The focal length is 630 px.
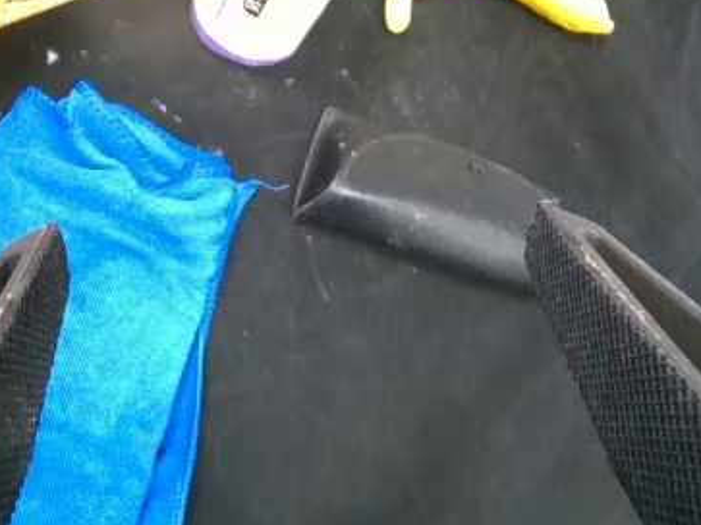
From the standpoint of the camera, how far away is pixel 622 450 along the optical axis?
0.103 m

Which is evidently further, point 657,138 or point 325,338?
point 657,138

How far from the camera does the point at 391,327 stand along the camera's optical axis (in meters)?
0.328

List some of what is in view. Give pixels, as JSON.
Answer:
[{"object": "cloth", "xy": [76, 298]}]

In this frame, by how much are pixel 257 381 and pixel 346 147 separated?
0.122 meters

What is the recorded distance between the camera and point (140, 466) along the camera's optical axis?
0.229 m

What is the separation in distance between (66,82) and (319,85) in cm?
13.7

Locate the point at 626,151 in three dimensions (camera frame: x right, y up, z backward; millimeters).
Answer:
(189, 78, -469)

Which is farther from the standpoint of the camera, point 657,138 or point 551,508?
point 657,138

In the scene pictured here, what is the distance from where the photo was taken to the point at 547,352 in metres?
0.377

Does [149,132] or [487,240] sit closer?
[149,132]

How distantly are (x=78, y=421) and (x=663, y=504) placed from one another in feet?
0.623

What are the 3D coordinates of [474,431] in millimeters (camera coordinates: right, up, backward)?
(61, -87, -335)

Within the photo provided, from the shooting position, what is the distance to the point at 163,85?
30.0cm

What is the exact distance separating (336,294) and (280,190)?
0.060m

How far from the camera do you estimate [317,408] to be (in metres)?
0.295

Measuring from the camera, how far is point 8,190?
0.226 m

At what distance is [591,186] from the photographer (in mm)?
440
